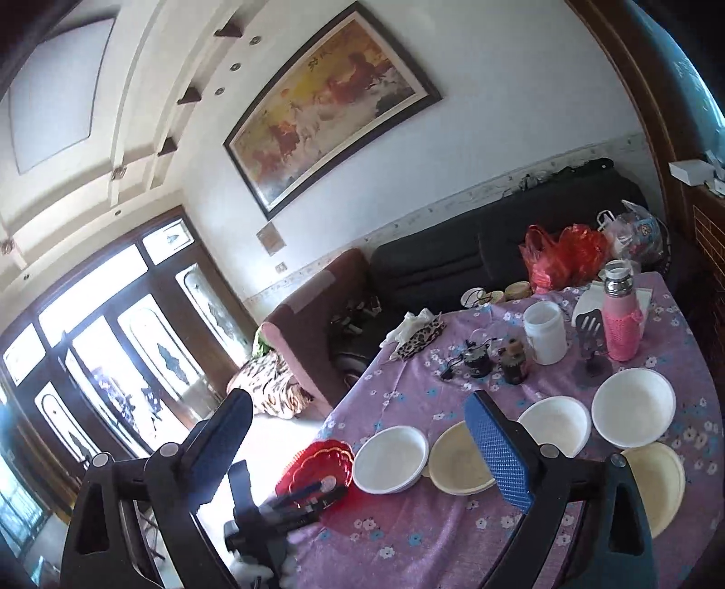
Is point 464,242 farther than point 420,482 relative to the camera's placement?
Yes

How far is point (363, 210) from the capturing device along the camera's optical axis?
200.1 centimetres

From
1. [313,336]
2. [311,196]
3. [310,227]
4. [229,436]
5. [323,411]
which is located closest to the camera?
[229,436]

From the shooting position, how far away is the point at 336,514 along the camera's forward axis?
17.16 inches

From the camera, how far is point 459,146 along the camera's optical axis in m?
1.400

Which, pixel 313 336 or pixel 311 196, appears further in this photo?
pixel 311 196

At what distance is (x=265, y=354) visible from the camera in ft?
9.463

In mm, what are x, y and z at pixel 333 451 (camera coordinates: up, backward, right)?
(-312, -570, -54)

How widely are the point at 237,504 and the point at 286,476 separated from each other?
36.0cm

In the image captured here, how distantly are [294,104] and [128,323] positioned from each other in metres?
2.808

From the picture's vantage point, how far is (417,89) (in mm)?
1275

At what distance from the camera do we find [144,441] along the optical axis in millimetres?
1999

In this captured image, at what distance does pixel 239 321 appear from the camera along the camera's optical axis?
3.431 metres

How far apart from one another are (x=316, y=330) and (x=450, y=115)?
159.5 centimetres

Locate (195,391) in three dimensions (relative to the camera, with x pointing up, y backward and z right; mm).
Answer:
(-944, -2837, -1941)

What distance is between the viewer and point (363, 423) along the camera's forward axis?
64.9cm

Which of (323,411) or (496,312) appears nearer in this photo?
(496,312)

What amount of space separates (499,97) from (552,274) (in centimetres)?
108.2

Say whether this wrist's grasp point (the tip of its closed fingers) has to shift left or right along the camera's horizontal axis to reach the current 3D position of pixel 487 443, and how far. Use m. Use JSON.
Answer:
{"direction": "right", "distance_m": 0.047}

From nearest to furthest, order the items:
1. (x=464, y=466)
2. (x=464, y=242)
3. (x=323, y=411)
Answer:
1. (x=464, y=466)
2. (x=464, y=242)
3. (x=323, y=411)

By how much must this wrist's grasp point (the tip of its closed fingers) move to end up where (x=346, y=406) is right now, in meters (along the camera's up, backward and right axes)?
(-0.222, -0.609, -0.033)

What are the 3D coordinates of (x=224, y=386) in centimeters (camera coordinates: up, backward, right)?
(-91.7, -307.5, -164.8)

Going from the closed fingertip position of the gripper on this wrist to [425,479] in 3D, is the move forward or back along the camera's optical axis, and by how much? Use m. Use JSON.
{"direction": "forward", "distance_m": 0.296}

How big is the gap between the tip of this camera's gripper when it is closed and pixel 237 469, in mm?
234

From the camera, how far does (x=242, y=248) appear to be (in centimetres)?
294.7

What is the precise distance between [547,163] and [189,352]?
3.783 m

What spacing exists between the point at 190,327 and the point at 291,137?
2.404 m
